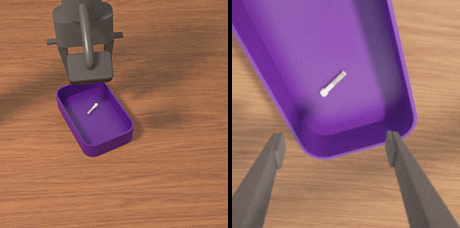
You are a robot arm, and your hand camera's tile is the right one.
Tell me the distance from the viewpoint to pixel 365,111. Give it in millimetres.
223 millimetres.
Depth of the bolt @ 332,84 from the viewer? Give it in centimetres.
20.2 centimetres.
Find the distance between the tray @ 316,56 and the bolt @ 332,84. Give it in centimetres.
2.7 centimetres.
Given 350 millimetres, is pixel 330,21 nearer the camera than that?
Yes.
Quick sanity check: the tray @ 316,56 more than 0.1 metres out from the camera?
Yes.
